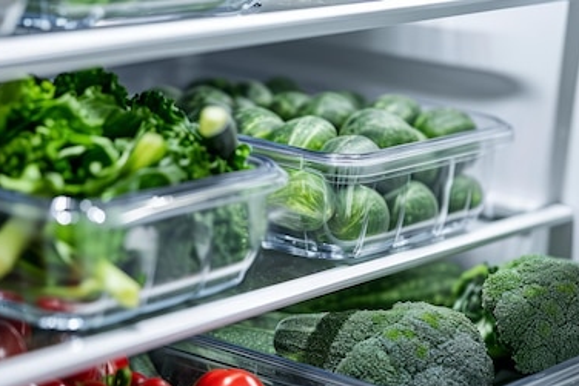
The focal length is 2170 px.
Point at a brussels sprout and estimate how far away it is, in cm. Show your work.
Position in the image: (381, 128)
Opposite edges: (345, 120), (424, 137)
Size in the image = sqrt((424 - 345)**2 + (137 - 120)**2) = 81 px
True size ~ 5.0 cm
Depth = focal length * true size / size in the image = 2170 * 5.0 / 81 = 134.0 cm
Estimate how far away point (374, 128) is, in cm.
134.6
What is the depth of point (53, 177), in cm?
107.1
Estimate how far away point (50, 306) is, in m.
1.060
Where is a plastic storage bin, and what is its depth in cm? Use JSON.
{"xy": [100, 231], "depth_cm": 103.9}
